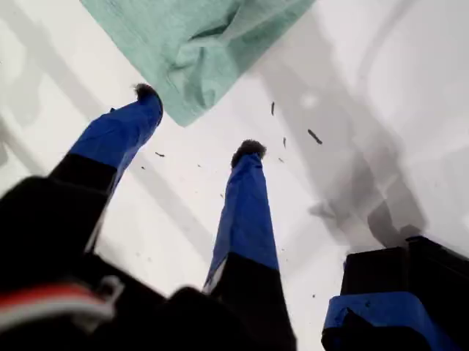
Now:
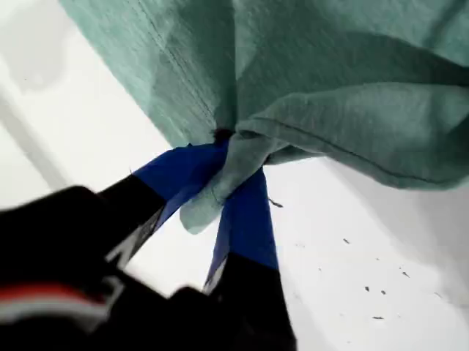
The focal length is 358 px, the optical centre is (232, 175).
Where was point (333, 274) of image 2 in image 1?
[205, 183]
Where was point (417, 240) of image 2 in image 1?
[229, 136]
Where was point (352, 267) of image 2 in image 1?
[211, 172]
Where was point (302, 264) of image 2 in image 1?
[187, 182]
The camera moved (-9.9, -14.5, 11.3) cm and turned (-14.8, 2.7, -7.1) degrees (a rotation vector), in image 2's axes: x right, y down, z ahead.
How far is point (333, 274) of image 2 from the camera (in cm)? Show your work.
In image 1: (205, 183)
Lens distortion: small
Corrected for the turn = (205, 183) rotated by (14.8, -2.7, 7.1) degrees = (192, 84)
Parallax in y = 84 - 274 = -190 px
Pixels from centre = 84 - 175 = -91 px
Depth = (focal length × move down - pixels from centre × move ahead) / parallax = (358 × (-14.5) - (-91) × 11.3) / (-190) = (-5191 - (-1028.3)) / (-190) = -4162.7 / (-190) = 21.9 cm
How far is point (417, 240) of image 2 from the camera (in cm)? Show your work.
In image 1: (229, 136)
Lens distortion: small
Corrected for the turn = (229, 136) rotated by (14.8, -2.7, 7.1) degrees = (222, 36)
Parallax in y = 36 - 240 = -204 px
Pixels from centre = 36 - 175 = -139 px
Depth = (focal length × move down - pixels from centre × move ahead) / parallax = (358 × (-14.5) - (-139) × 11.3) / (-204) = (-5191 - (-1570.7)) / (-204) = -3620.3 / (-204) = 17.7 cm
